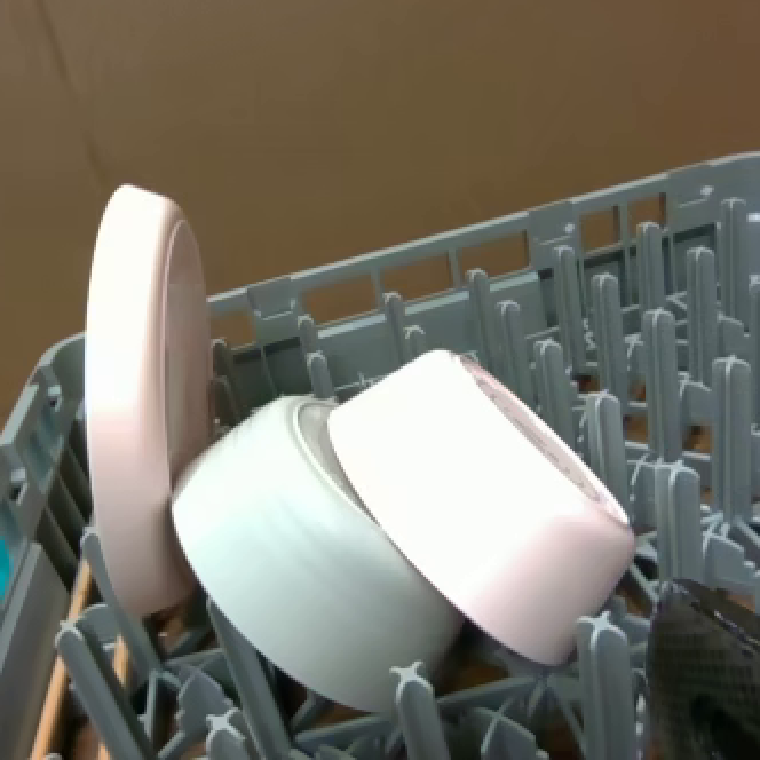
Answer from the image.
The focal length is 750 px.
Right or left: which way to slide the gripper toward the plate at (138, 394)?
left
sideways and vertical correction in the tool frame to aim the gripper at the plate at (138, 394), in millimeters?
Move the gripper 50 millimeters left and 43 millimeters down.
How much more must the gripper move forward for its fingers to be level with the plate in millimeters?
Still 140 millimeters.
